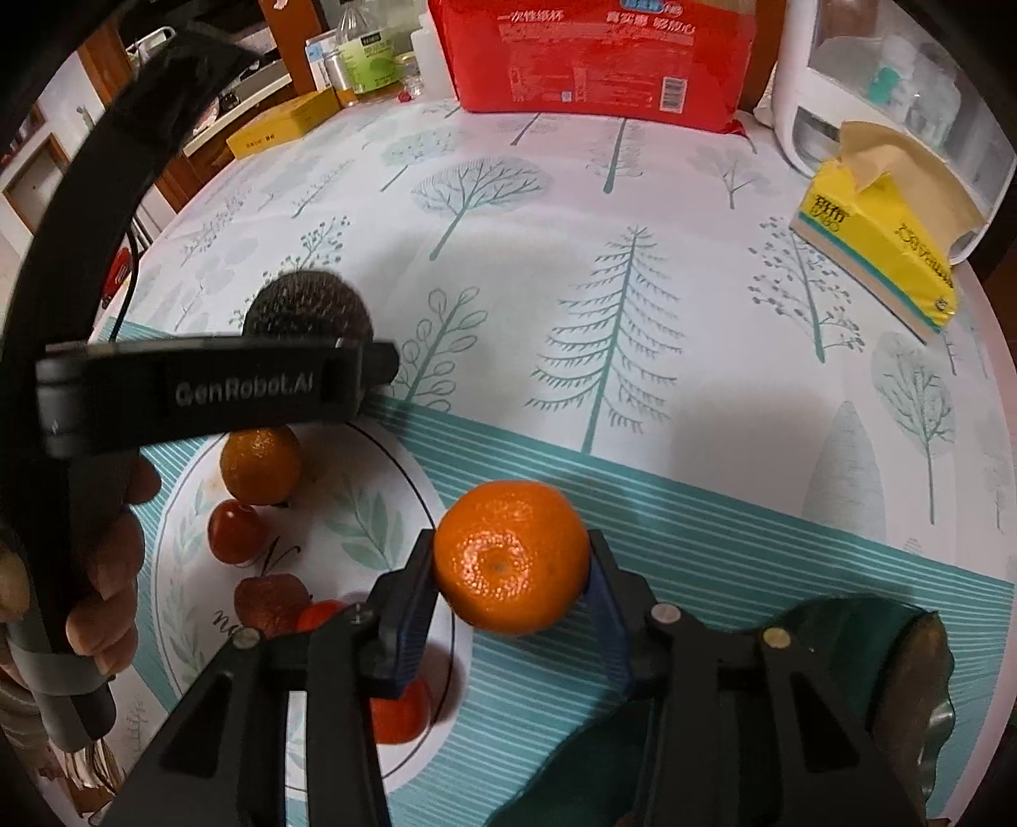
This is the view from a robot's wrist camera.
What's the depth of the large orange in this frame, in mm? A rough figure will do. Say it as you would aloud.
Ninety-three millimetres.

Ignore everything else; how wide is the large orange, in mm? A rough figure will do. Say it as you would aloud.
Forty-one millimetres.

How far away does the cherry tomato sit from the point where this was shot, in mm? A rough figure will do. Say it as you would aloud.
One hundred thirty-four millimetres.

How far does the plate lie from the point of view of this shot, in mm? A rough figure will do. Say it as you would aloud.
One hundred fifty-five millimetres.

